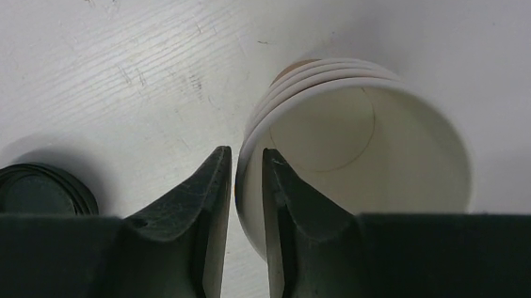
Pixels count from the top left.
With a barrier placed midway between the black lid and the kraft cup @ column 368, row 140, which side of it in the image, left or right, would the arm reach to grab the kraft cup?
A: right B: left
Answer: A
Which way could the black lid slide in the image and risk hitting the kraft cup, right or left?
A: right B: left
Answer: A
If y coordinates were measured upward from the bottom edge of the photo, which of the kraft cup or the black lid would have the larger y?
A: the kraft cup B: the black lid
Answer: A
